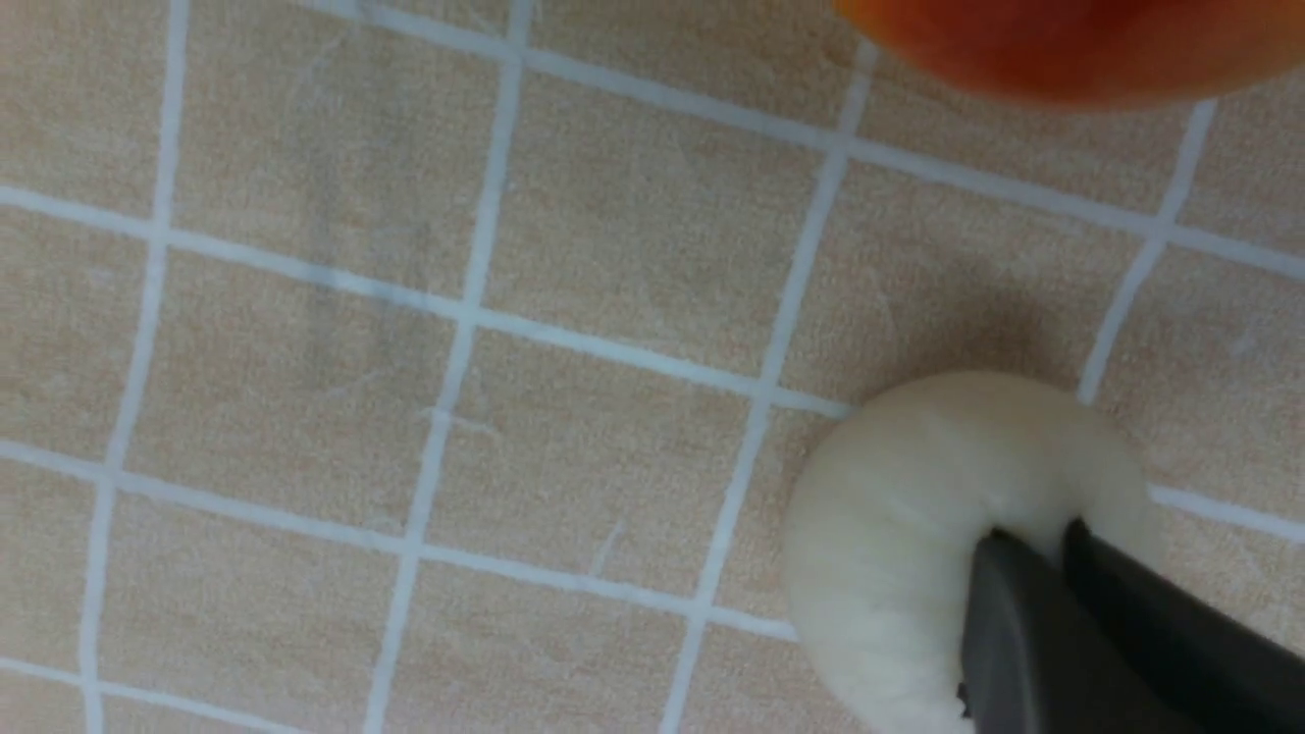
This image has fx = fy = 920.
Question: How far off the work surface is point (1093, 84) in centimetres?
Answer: 4.3 cm

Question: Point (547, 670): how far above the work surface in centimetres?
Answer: 0.0 cm

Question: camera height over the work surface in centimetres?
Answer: 14.7 cm

